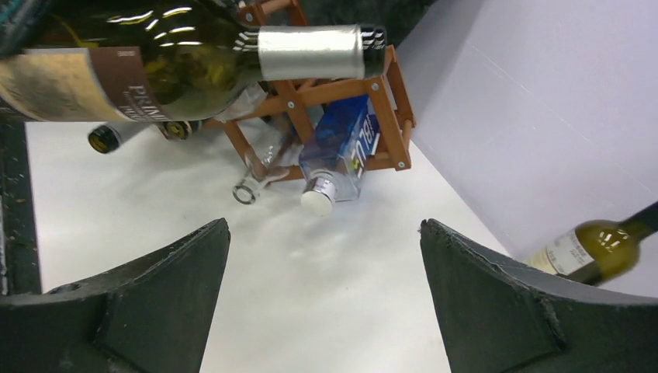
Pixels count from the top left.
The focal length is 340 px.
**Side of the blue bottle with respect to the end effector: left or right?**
Looks like right.

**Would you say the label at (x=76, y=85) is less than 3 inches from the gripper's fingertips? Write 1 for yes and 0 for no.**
0

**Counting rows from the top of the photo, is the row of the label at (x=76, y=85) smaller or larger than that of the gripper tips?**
The row number is smaller for the label at (x=76, y=85).

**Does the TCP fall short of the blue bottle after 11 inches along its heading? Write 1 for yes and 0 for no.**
0

